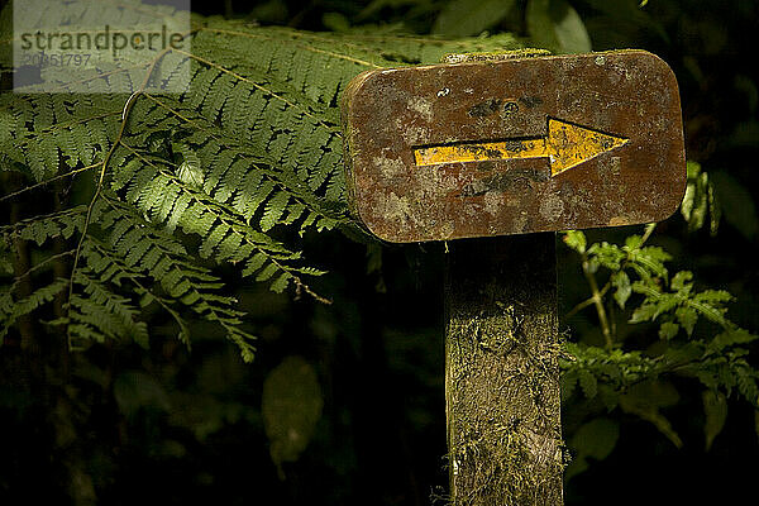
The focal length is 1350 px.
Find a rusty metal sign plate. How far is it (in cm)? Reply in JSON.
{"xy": [514, 147], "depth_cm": 114.1}
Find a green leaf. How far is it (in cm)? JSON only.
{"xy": [290, 409], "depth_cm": 170.6}
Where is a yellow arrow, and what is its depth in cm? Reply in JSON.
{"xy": [550, 146], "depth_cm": 114.4}
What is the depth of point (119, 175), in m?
1.278
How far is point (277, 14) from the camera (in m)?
1.811
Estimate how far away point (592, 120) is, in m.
1.142
